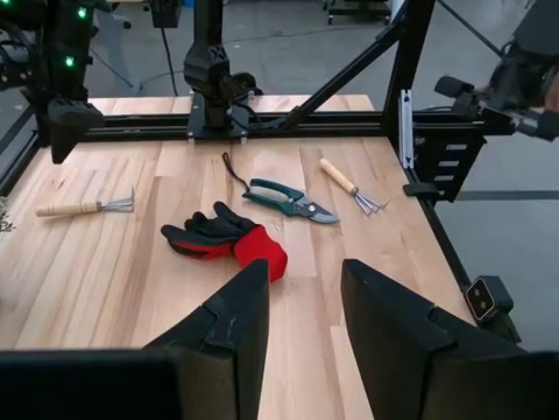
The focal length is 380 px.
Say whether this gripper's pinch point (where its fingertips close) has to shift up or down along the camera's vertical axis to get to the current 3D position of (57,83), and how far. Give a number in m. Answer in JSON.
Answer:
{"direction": "up", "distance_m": 0.170}

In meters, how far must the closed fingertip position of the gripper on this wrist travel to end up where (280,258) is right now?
0.41

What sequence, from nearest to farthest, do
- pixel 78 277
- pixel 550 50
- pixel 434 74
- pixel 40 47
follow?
pixel 40 47 < pixel 550 50 < pixel 78 277 < pixel 434 74

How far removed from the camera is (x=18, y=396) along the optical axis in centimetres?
3.6

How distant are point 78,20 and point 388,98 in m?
0.57

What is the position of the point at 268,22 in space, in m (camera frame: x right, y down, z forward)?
(-0.114, -1.904, 3.843)

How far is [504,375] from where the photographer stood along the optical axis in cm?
4.2

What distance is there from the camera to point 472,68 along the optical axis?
3.22 metres

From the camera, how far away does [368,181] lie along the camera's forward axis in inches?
27.86

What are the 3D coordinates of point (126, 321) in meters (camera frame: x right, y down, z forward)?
(-0.200, 0.145, 0.485)

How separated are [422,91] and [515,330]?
9.031 feet

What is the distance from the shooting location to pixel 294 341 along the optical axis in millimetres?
474

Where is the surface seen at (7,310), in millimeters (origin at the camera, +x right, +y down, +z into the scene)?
(-361, 134, 488)

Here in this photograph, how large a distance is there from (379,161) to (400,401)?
2.362 ft

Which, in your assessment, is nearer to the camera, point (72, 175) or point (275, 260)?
point (275, 260)

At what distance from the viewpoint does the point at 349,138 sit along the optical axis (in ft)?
2.66

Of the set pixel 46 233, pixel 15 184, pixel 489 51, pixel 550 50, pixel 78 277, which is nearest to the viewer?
pixel 550 50

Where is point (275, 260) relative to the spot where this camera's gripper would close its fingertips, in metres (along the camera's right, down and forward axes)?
(-0.014, 0.048, 0.401)

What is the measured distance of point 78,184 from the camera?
2.213 ft

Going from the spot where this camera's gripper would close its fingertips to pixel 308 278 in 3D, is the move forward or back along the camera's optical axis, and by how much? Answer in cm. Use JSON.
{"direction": "forward", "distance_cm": 43.5}

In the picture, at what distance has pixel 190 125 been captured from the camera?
2.575 feet

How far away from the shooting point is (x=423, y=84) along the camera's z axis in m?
2.96

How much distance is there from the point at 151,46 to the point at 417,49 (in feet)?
10.36

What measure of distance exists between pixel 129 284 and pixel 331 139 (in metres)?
0.49

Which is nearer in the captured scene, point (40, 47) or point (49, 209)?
point (40, 47)

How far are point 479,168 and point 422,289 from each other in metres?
1.92
